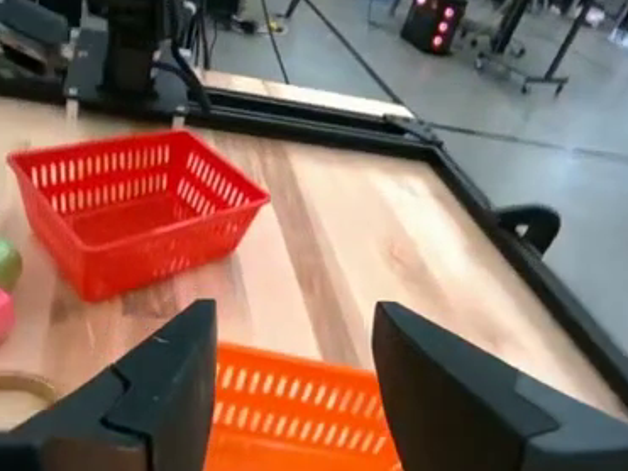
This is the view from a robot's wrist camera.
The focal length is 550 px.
The range from the camera to point (33, 9) is 273 mm.
The estimated distance from point (14, 80) to point (33, 9) is 280 mm.
When point (77, 151) and point (90, 361) are compared by camera distance, the farther is point (77, 151).
The image puts point (75, 244) at a depth of 312 mm.
From the viewpoint of this photo, point (562, 109) is 4745 mm away.
From the lens, point (48, 326) is about 315 mm away.
